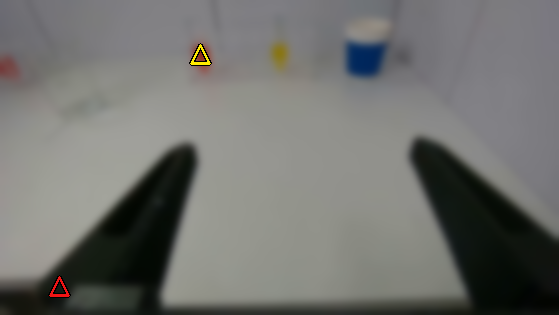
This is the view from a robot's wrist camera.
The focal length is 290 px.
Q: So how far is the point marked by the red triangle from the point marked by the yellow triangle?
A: 51.8 cm
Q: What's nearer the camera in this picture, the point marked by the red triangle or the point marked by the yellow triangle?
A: the point marked by the red triangle
